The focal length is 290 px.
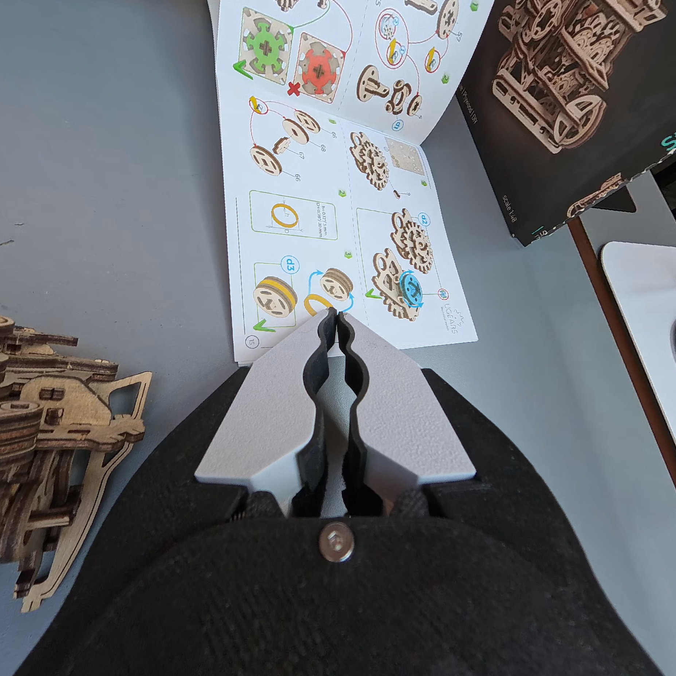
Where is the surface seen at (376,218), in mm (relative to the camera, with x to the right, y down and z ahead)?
(25, -75, 185)

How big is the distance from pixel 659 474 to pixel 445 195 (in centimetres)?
23.9

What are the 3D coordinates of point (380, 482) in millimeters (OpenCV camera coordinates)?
(10, 35, 71)

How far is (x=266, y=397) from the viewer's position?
0.085m

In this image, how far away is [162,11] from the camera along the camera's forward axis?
18.2 cm

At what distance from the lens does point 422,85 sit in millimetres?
189

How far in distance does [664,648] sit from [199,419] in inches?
10.78

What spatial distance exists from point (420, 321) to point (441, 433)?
0.108 metres

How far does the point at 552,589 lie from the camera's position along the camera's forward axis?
0.045 meters

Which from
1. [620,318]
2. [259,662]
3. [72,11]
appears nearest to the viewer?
[259,662]

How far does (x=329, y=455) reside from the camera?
0.137 metres

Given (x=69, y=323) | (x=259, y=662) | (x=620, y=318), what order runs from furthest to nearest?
1. (x=620, y=318)
2. (x=69, y=323)
3. (x=259, y=662)

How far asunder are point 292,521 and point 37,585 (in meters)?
0.106

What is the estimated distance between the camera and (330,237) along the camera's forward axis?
17.1 cm

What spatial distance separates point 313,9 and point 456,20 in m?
0.084

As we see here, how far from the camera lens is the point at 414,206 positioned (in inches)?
7.80

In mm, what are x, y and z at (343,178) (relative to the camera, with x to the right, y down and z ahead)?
(4, -101, 185)

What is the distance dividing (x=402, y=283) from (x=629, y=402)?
0.620ft

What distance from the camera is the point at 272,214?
0.537 ft

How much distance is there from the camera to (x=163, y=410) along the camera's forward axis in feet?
0.403

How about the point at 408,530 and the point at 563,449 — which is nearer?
the point at 408,530

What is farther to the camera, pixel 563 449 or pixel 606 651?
pixel 563 449

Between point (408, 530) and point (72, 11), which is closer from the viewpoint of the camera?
point (408, 530)
